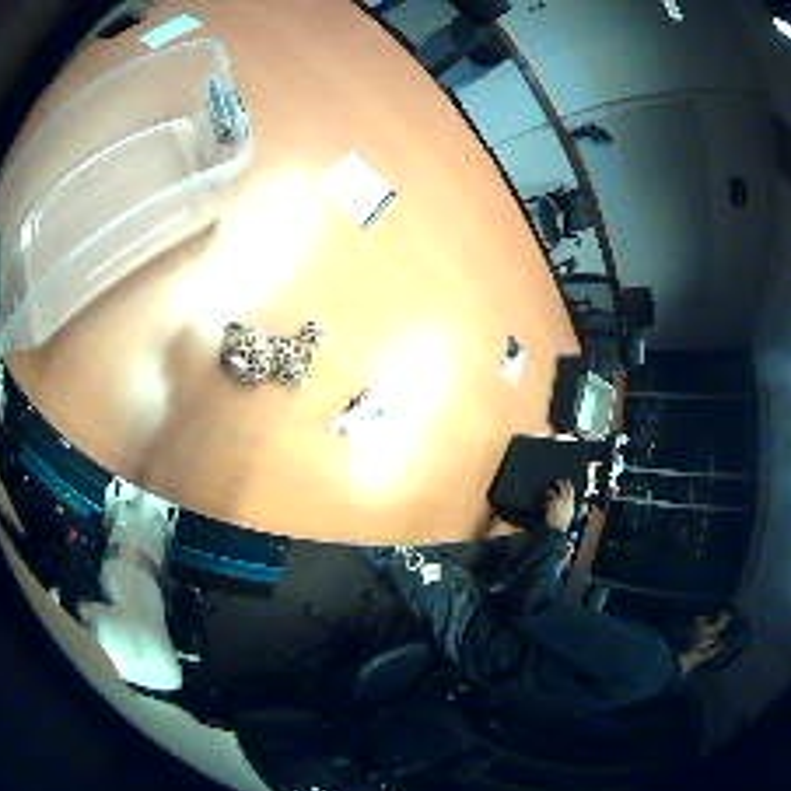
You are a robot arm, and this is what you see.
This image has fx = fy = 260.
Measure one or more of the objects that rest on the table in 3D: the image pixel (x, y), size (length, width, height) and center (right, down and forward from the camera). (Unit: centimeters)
- leopard print plush toy: [243, 348], [8.7, 7.1, 7.6], [-23.6, -5.7, 38.3] cm

